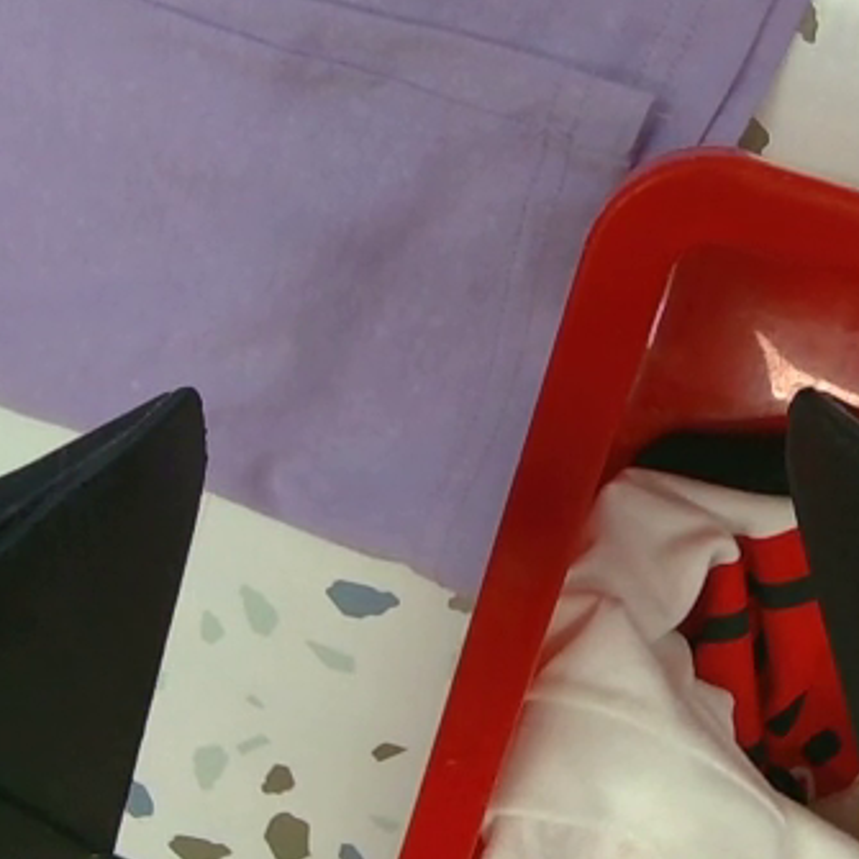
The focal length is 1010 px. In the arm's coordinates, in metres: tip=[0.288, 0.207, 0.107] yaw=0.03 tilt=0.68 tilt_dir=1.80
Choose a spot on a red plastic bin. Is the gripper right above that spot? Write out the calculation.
Red plastic bin: pixel (742, 280)
Going straight down, the gripper lands at: (558, 289)
Error right in the picture ~ 0.042 m
Error up in the picture ~ 0.004 m
Picture right, in the arm's axes = (cos(yaw), sin(yaw)) = (cos(0.03), sin(0.03)) = (1.000, 0.030)
Picture up, in the arm's axes = (-sin(yaw), cos(yaw)) = (-0.030, 1.000)
Move = error right * picture right + error up * picture up = 0.042 * (1.000, 0.030) + 0.004 * (-0.030, 1.000) = (0.042, 0.005) m
Goal = tip + move = (0.288, 0.207) + (0.042, 0.005) = (0.330, 0.212) m
Distance to move = sqrt(0.042**2 + 0.005**2) = 0.042 m
Lined up (within 0.02 m)? 0.042 >= 0.02, so no
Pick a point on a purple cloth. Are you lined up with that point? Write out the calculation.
Purple cloth: pixel (11, 119)
Going straight down, the gripper lands at: (558, 289)
Error right in the picture ~ -0.139 m
Error up in the picture ~ 0.038 m
Picture right, in the arm's axes = (cos(yaw), sin(yaw)) = (cos(0.03), sin(0.03)) = (1.000, 0.030)
Picture up, in the arm's axes = (-sin(yaw), cos(yaw)) = (-0.030, 1.000)
Move = error right * picture right + error up * picture up = -0.139 * (1.000, 0.030) + 0.038 * (-0.030, 1.000) = (-0.140, 0.034) m
Goal = tip + move = (0.288, 0.207) + (-0.140, 0.034) = (0.148, 0.241) m
Distance to move = sqrt((-0.140)**2 + 0.034**2) = 0.144 m
Lined up (within 0.02 m)? 0.144 >= 0.02, so no
